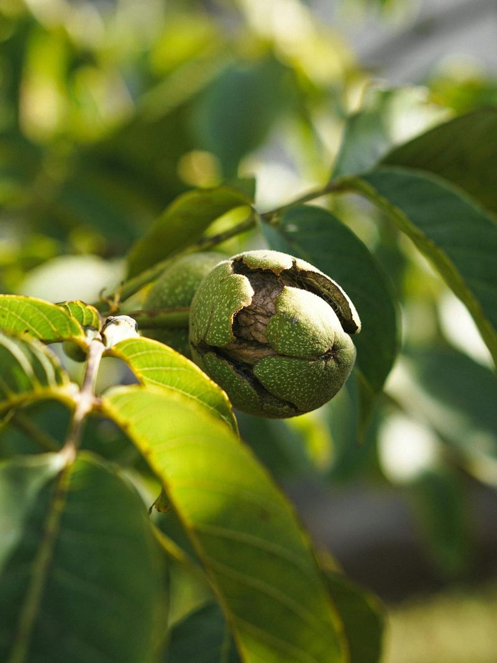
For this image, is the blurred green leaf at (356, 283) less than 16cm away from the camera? no
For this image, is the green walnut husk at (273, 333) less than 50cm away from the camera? yes
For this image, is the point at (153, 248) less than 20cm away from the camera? no
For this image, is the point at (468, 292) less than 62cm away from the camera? yes
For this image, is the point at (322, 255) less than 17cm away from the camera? no
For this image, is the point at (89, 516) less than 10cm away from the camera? no
